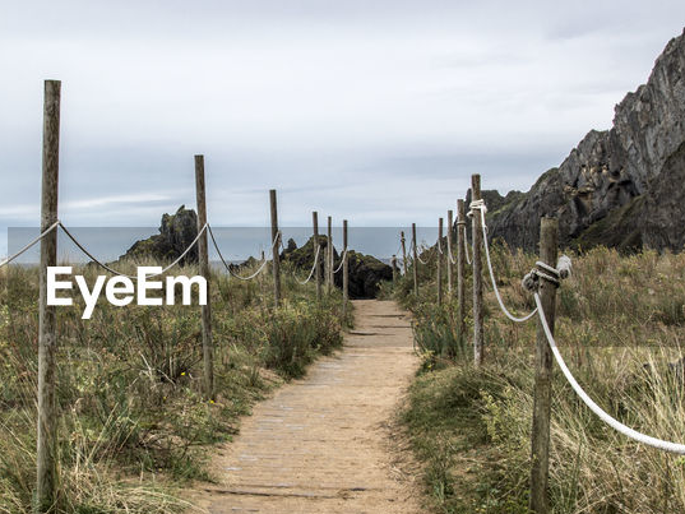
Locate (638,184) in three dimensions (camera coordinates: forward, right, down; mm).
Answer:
(68911, 21825, -5315)

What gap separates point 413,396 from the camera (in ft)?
29.4

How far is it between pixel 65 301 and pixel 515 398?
3.33 meters

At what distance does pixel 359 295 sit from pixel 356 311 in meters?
9.57

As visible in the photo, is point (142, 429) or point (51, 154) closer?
point (51, 154)

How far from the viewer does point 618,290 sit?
1633 cm

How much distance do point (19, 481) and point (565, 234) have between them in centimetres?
6671

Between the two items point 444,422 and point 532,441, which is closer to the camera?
point 532,441

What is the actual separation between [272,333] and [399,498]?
5762 millimetres

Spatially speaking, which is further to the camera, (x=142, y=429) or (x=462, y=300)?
(x=462, y=300)

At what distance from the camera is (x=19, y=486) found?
457cm

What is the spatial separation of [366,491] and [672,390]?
2172 mm

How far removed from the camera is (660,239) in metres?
56.7

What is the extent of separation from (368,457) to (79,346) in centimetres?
353

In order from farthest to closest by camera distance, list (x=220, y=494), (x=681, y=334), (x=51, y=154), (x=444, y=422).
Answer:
(x=681, y=334) > (x=444, y=422) > (x=220, y=494) > (x=51, y=154)

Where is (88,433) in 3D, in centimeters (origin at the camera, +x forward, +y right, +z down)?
(602, -179, 124)

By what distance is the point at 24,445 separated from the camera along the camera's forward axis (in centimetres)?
477

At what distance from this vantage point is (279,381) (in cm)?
1084

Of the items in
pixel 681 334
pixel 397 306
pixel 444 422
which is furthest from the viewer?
pixel 397 306

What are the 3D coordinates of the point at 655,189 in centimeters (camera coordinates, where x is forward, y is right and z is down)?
(6041, 2018, -432)

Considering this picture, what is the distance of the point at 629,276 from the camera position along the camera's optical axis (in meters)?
19.7

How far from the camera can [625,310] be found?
14.4 metres

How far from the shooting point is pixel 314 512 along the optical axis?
587 cm
